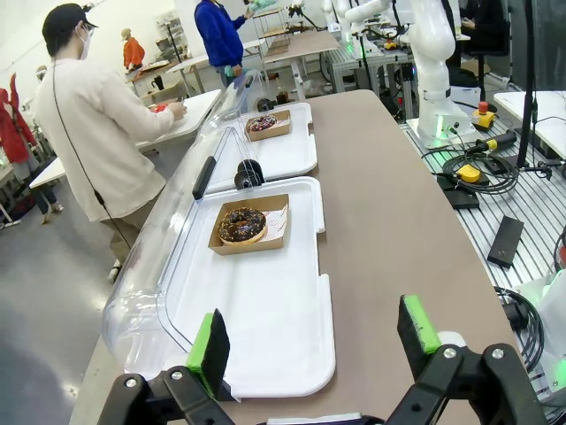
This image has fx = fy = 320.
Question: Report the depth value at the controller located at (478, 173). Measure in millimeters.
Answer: Approximately 762 millimeters.

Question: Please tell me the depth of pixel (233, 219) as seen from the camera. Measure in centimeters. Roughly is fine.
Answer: Approximately 61 centimeters.

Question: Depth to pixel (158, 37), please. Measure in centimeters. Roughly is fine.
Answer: Approximately 386 centimeters.

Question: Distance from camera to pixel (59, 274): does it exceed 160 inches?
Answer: No.

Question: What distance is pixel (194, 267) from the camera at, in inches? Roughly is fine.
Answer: Approximately 22 inches.

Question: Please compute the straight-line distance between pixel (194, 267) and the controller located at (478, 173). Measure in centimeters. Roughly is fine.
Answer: Approximately 76 centimeters.

